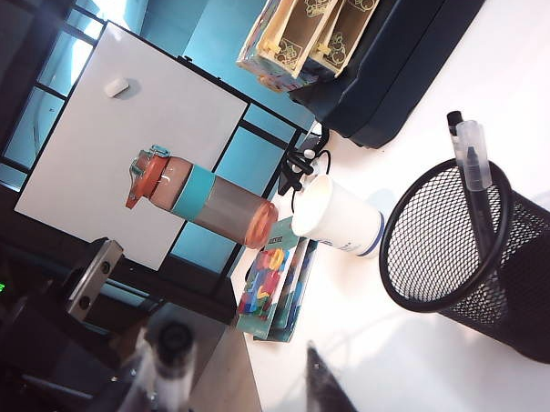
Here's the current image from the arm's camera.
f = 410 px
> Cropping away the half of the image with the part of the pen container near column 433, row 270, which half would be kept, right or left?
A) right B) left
B
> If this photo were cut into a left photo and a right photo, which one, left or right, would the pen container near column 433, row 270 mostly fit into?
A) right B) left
A
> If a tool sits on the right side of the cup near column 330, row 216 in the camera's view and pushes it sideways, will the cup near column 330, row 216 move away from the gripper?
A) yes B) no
B
